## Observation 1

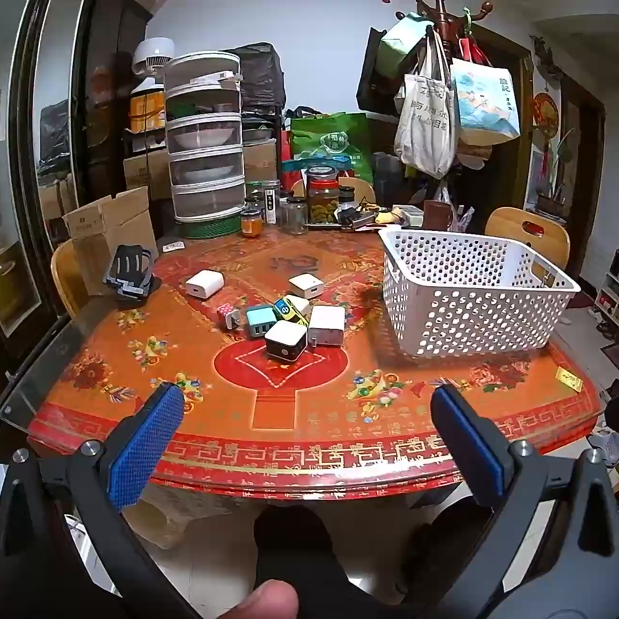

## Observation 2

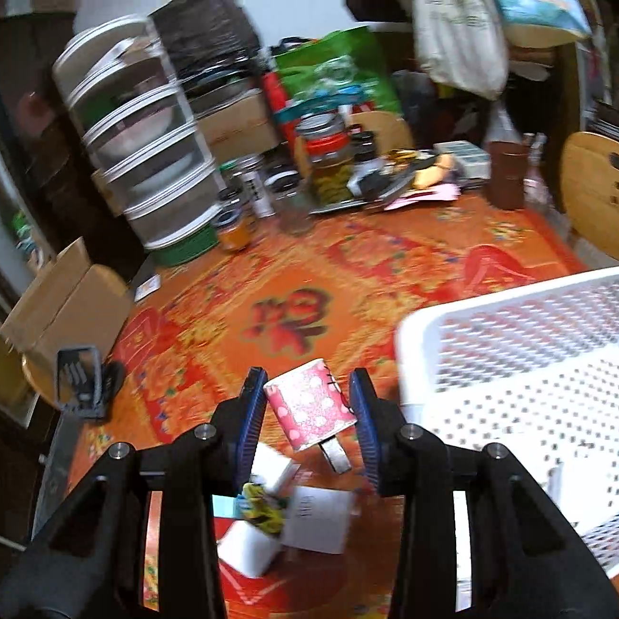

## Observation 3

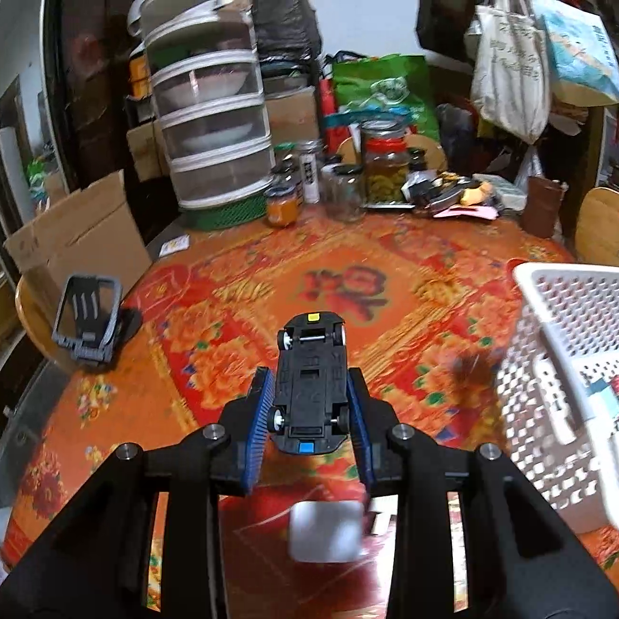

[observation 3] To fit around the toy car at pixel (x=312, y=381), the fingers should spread 0.03 meters.
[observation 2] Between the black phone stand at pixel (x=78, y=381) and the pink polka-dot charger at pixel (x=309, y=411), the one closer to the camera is the pink polka-dot charger.
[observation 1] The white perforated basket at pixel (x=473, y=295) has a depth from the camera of 0.31 meters.
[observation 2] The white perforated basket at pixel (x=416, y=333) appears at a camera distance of 0.18 meters.
